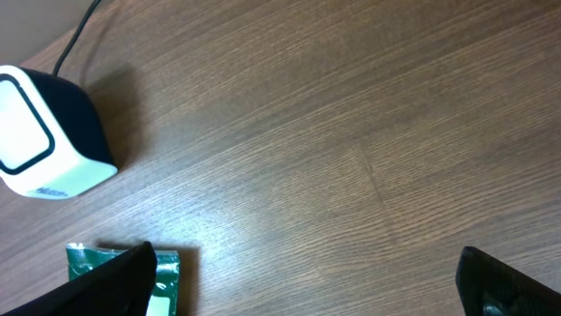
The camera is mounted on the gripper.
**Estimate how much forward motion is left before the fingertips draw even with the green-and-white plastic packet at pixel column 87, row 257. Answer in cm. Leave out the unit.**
17.5

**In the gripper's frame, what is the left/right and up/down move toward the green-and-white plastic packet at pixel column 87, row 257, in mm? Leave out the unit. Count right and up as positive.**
-231, -171

